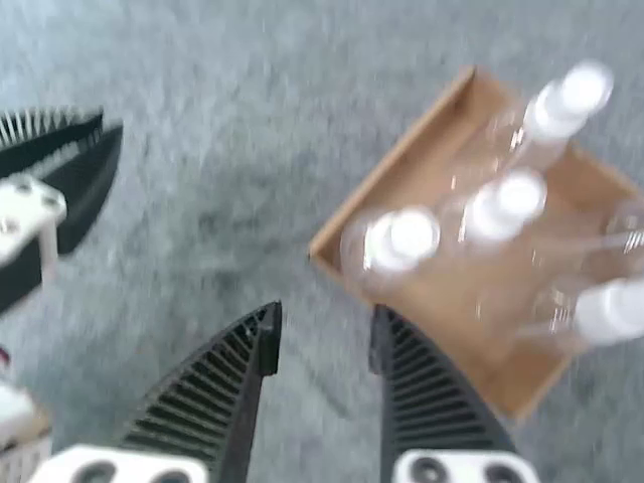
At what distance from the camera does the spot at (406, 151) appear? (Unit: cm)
Approximately 30.1 cm.
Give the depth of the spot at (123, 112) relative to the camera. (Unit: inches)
About 12.7 in.
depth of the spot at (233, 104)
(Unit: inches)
Estimated at 12.8 in.
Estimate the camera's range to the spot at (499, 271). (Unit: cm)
Somewhere near 32.2 cm.
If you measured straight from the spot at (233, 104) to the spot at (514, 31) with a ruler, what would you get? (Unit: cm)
About 21.5 cm apart.
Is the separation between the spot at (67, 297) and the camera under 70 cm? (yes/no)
yes
